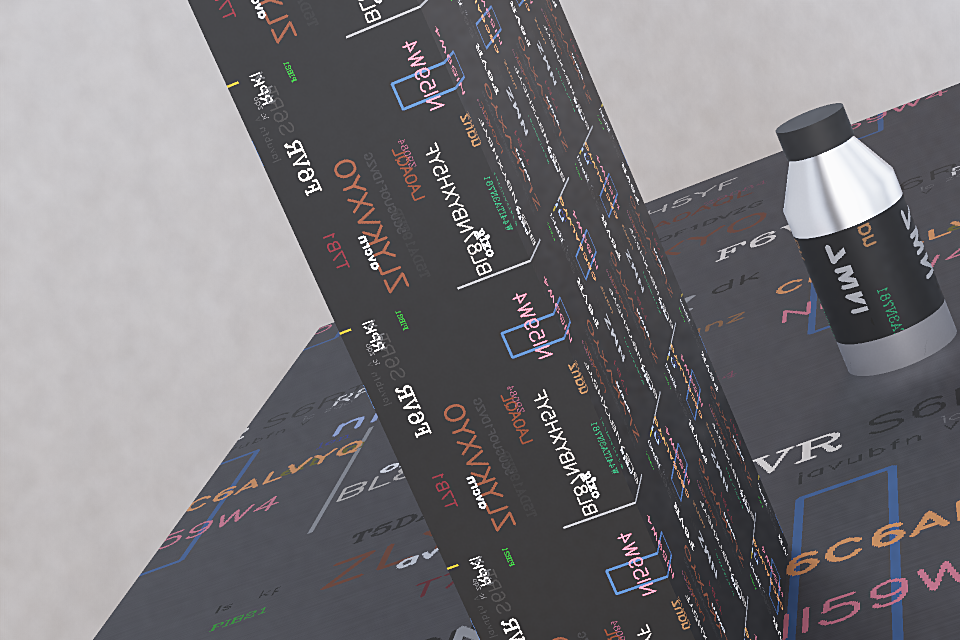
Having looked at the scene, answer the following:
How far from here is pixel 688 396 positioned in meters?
0.775

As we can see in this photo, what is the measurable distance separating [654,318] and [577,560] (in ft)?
0.450

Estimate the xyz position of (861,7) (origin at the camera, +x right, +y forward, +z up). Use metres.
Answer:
(0.817, 5.112, 0.669)

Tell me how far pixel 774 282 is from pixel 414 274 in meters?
0.596

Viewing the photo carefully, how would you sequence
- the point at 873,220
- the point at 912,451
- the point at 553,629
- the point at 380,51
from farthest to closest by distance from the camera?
1. the point at 873,220
2. the point at 912,451
3. the point at 553,629
4. the point at 380,51

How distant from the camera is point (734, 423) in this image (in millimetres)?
841

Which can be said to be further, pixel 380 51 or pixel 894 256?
pixel 894 256

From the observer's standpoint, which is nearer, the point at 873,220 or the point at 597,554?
the point at 597,554

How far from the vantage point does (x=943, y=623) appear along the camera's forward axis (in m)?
0.741

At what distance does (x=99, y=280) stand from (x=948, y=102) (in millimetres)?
2397

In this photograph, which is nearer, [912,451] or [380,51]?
[380,51]

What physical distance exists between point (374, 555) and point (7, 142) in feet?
8.658

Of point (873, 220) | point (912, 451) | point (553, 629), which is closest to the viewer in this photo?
point (553, 629)

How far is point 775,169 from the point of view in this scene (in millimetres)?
1453

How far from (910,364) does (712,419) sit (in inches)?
8.50

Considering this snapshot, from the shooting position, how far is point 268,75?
624 mm

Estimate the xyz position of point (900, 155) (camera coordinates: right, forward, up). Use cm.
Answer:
(23.8, 135.1, 9.3)

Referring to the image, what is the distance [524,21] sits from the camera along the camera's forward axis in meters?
0.739

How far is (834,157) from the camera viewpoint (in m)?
0.981

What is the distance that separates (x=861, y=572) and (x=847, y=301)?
0.208 metres

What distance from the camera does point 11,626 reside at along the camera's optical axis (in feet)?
11.403

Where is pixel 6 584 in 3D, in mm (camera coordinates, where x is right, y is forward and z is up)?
(-690, 3479, -385)

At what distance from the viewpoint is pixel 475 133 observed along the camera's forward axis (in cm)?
62.1
